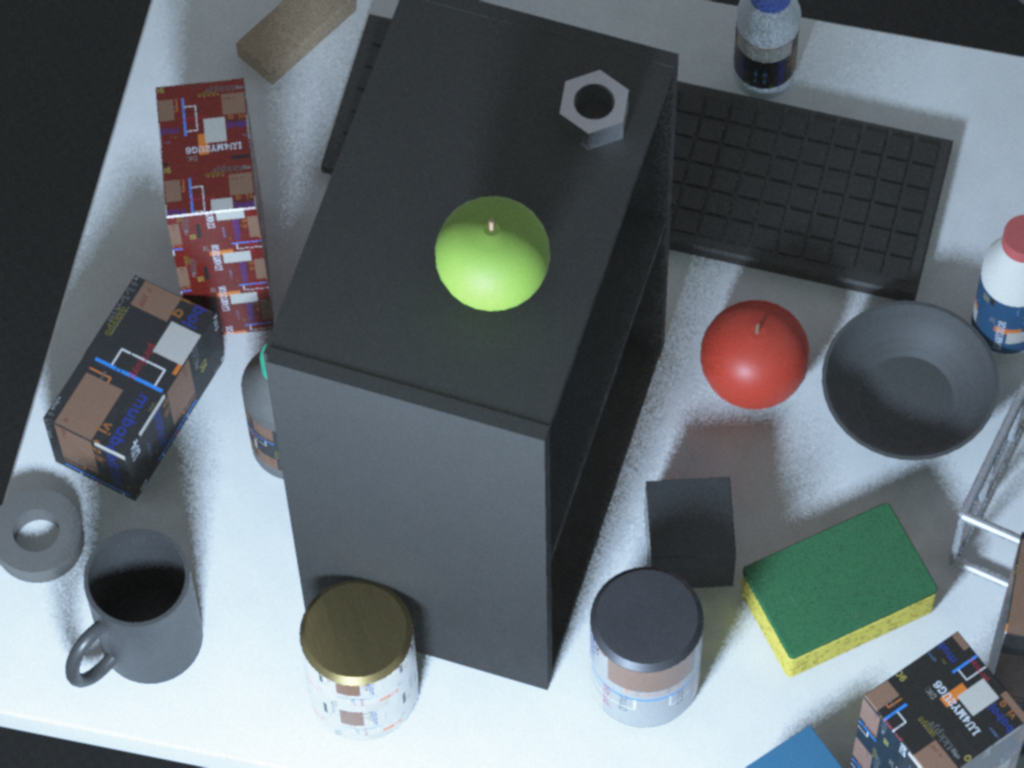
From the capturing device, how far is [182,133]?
102.31 inches

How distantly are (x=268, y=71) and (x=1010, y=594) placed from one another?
70.8 centimetres

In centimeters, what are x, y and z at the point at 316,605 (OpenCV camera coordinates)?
(-12.7, 14.4, 252.9)

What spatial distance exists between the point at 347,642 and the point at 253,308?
0.298 meters

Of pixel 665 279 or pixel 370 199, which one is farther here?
pixel 665 279

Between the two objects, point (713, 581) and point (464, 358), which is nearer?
point (464, 358)

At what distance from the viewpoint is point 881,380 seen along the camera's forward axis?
8.892 feet

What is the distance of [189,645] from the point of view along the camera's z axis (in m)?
2.602

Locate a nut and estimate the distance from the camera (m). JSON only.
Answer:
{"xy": [594, 91], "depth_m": 2.343}

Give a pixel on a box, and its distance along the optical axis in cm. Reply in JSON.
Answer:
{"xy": [134, 387], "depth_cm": 263.9}

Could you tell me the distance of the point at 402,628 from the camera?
2521mm

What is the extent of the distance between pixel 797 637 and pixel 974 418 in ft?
0.702

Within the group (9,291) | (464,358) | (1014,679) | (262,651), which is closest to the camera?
(464,358)

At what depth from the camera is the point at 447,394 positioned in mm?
2269

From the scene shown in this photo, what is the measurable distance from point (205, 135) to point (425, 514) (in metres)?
0.345

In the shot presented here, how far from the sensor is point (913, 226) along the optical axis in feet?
9.014

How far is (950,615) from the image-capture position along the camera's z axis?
8.655 feet

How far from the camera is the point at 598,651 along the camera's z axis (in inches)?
99.38

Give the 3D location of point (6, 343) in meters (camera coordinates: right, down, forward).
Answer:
(-0.482, -0.039, 3.707)
